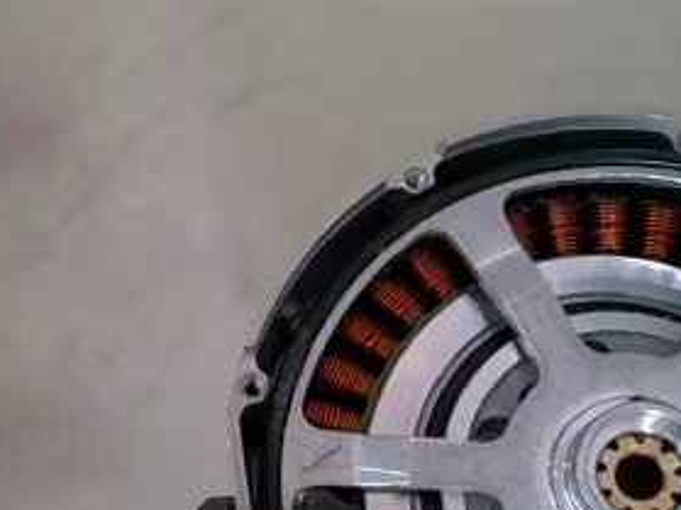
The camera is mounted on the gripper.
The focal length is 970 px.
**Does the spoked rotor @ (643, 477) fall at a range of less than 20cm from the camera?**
yes

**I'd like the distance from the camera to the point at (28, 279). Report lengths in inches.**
7.6in

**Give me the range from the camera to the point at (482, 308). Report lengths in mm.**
105mm

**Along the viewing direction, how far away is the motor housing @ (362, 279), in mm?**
104mm

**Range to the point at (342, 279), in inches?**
4.1in

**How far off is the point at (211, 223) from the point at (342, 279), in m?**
0.089m

